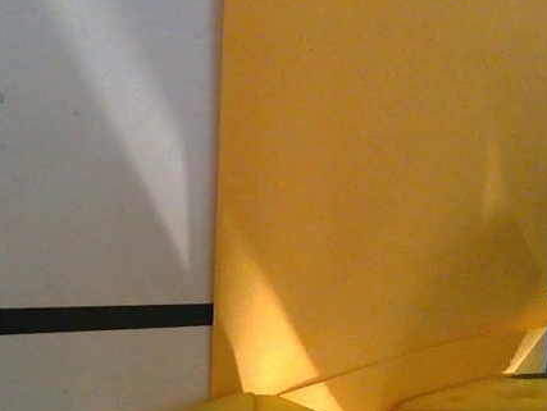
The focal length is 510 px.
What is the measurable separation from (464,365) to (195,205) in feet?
0.264

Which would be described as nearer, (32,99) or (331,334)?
(32,99)

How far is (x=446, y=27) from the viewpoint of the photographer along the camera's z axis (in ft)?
0.365

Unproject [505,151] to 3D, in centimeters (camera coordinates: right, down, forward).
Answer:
(5.5, -1.3, 12.5)

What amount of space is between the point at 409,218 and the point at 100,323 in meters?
0.067

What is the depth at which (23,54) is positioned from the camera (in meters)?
0.070

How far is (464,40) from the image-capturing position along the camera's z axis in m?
0.114

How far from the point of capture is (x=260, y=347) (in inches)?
3.66

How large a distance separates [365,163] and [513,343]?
6.9cm

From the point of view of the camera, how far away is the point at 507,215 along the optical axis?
5.00 inches

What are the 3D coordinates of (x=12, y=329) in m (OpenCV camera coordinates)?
(-0.038, 0.018, 0.071)

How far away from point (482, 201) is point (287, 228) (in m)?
0.054

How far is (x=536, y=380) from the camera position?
0.393 feet

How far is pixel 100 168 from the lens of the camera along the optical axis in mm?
76

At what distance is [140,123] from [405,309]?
6.9 cm

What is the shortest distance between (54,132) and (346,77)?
54 millimetres

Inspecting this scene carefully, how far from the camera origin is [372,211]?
0.343 ft

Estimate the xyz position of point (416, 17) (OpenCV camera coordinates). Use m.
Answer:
(0.029, -0.038, 0.107)

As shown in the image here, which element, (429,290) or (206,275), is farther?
(429,290)

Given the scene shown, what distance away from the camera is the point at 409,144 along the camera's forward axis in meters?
0.108

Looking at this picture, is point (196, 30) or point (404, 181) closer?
point (196, 30)
